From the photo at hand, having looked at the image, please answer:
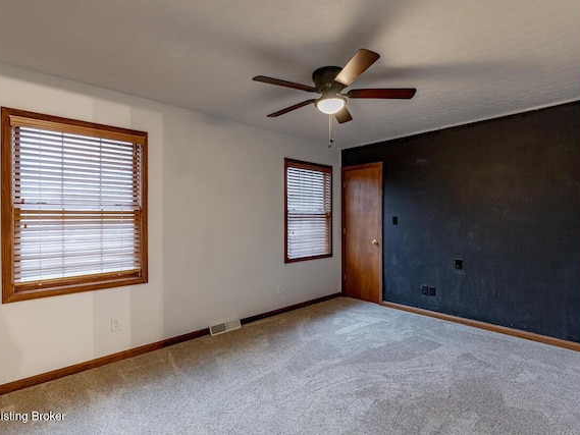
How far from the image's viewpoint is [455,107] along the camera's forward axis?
11.2ft

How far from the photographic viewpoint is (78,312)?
2649mm

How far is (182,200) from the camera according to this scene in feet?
10.9

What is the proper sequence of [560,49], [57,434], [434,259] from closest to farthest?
[57,434]
[560,49]
[434,259]

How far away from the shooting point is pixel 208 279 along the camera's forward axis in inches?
140

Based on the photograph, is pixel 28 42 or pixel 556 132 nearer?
pixel 28 42

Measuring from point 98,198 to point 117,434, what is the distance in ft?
6.03

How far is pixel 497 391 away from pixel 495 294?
1568 mm

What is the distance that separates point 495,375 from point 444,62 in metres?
2.52

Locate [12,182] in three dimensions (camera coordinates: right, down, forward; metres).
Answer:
(-2.09, -0.26, 2.35)

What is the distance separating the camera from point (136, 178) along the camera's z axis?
3002 mm

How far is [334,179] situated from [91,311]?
12.2 ft

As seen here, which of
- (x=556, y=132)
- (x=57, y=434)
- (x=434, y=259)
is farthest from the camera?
(x=434, y=259)

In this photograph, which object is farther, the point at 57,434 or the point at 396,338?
the point at 396,338

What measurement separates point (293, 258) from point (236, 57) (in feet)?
9.34

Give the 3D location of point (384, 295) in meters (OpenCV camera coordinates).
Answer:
(1.36, 1.13, 4.69)

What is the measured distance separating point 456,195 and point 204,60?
10.8 feet

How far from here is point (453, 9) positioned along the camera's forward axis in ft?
5.96

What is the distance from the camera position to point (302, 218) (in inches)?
184

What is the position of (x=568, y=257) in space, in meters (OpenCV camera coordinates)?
(2.76, 0.39, 3.28)

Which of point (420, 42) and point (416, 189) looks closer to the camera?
point (420, 42)

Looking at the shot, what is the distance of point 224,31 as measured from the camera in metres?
1.97

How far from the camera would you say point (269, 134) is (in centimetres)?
420
